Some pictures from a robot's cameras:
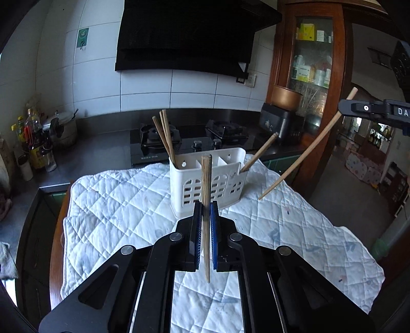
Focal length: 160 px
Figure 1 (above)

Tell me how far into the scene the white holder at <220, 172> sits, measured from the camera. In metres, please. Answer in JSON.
{"answer_m": 0.338}
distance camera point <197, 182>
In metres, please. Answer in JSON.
{"answer_m": 0.327}
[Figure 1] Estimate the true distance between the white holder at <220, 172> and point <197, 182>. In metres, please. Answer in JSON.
{"answer_m": 0.055}
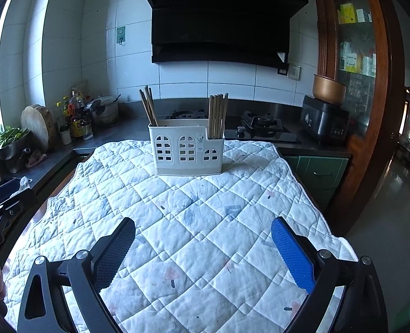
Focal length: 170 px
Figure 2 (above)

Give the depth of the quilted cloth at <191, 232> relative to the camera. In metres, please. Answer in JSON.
{"answer_m": 0.315}
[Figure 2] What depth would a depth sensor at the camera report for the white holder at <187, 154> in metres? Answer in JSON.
{"answer_m": 0.447}
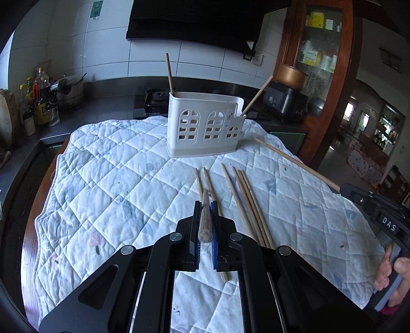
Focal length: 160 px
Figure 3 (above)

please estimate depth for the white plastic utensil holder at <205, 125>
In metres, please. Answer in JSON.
{"answer_m": 0.350}
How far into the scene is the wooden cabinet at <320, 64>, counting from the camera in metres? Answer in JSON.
{"answer_m": 0.788}
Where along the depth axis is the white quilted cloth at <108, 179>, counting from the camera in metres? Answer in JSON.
{"answer_m": 0.275}
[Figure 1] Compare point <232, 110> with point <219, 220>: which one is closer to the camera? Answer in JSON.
{"answer": "point <219, 220>"}
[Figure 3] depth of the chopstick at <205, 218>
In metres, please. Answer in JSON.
{"answer_m": 0.100}
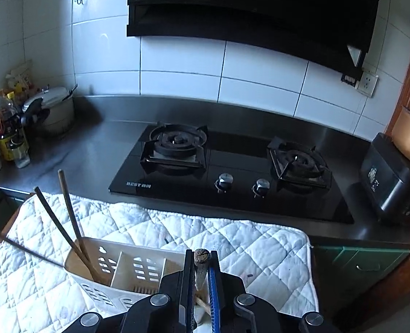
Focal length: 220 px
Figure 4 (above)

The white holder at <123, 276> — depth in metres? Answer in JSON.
{"answer_m": 0.271}
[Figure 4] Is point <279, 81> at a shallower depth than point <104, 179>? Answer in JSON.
{"answer": false}
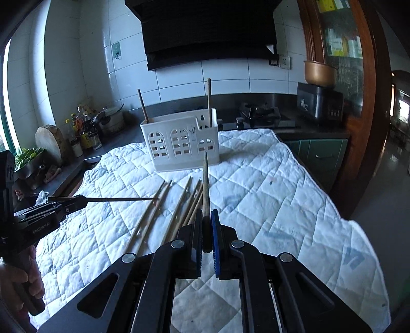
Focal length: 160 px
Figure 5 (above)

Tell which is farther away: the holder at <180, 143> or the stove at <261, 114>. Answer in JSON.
{"answer": "stove"}
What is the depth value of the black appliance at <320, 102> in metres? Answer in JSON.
{"answer_m": 0.616}
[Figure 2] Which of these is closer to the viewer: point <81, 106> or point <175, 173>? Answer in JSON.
{"answer": "point <175, 173>"}
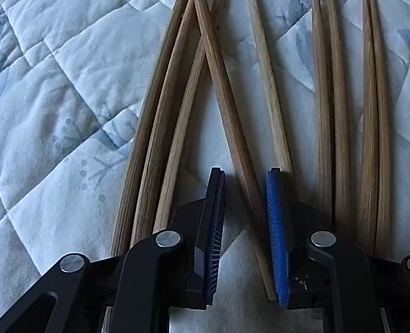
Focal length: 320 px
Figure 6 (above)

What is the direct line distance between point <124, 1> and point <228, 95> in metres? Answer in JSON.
{"answer_m": 0.104}
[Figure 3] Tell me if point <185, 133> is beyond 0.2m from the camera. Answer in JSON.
{"answer": true}
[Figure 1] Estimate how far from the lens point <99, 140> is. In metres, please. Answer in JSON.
{"answer_m": 0.740}
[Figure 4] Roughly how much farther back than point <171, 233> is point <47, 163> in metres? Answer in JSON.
{"answer_m": 0.201}
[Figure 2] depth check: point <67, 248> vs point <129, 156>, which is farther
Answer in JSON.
{"answer": "point <129, 156>"}
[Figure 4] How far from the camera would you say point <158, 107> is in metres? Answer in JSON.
{"answer_m": 0.913}
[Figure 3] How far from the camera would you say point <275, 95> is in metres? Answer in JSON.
{"answer_m": 0.933}
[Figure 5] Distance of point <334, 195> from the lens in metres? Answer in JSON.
{"answer_m": 0.841}
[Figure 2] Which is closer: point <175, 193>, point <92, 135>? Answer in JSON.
{"answer": "point <175, 193>"}
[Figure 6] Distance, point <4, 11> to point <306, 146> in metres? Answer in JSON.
{"answer_m": 0.228}
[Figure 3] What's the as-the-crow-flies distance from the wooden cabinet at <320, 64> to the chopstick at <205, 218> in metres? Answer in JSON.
{"answer_m": 1.386}
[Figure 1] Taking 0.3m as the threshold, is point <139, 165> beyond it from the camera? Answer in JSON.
{"answer": true}
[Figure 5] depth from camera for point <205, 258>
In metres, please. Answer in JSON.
{"answer_m": 0.219}
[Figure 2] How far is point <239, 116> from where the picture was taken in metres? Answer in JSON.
{"answer_m": 1.147}
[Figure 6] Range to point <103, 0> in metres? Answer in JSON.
{"answer_m": 0.185}
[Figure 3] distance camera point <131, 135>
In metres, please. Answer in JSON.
{"answer_m": 0.425}
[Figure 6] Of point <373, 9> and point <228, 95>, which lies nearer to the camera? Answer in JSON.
{"answer": "point <228, 95>"}
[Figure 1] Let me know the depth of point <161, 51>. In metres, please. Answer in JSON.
{"answer_m": 0.717}
